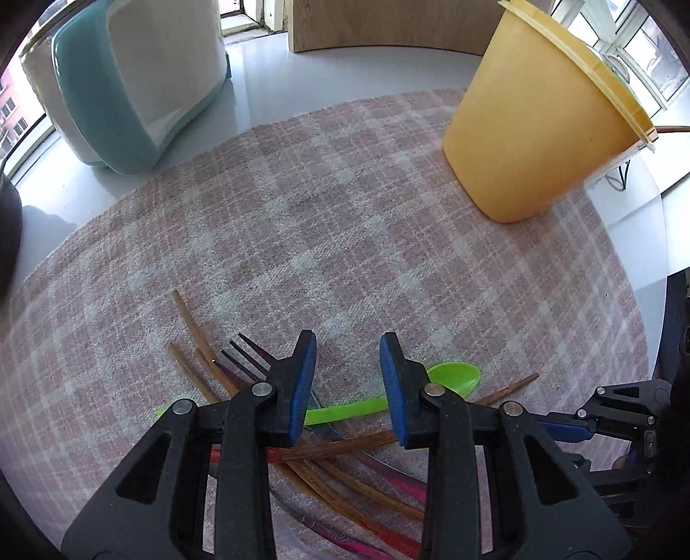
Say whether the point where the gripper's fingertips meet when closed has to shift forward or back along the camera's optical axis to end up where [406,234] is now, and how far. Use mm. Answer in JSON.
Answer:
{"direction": "forward", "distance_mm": 28}

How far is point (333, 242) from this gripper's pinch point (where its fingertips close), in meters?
0.055

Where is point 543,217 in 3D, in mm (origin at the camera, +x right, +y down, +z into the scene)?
(180, -50, 190)

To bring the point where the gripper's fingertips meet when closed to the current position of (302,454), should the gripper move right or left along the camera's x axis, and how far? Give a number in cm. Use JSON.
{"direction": "left", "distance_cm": 2.1}

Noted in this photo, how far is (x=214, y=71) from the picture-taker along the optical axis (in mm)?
148

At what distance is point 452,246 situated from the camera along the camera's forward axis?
16.2 centimetres

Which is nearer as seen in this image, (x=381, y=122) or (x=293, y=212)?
(x=293, y=212)

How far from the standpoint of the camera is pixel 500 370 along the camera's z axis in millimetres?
142

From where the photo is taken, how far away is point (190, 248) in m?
0.134

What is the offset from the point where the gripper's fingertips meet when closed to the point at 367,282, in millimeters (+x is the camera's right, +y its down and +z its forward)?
(12, -29, 15)

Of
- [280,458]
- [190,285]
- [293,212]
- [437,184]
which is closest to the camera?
[280,458]

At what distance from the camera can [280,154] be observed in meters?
0.162

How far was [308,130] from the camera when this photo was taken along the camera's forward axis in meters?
0.173

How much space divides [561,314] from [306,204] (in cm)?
21.4

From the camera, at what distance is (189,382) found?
0.114 metres

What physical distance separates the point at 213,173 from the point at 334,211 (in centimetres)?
8.5

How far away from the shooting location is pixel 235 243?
0.140 metres

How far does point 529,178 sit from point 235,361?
193 mm

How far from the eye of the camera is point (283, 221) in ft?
0.485

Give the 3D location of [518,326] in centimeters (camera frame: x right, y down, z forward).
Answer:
(11.9, 3.7, 15.3)

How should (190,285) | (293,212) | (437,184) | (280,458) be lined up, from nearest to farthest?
(280,458) → (190,285) → (293,212) → (437,184)

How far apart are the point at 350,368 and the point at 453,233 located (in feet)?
0.352

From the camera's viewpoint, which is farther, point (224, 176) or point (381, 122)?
point (381, 122)

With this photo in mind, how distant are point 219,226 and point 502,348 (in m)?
0.192

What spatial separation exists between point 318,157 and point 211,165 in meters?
0.074

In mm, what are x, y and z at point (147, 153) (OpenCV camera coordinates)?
(-119, -71, 114)

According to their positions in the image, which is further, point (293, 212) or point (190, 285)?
point (293, 212)
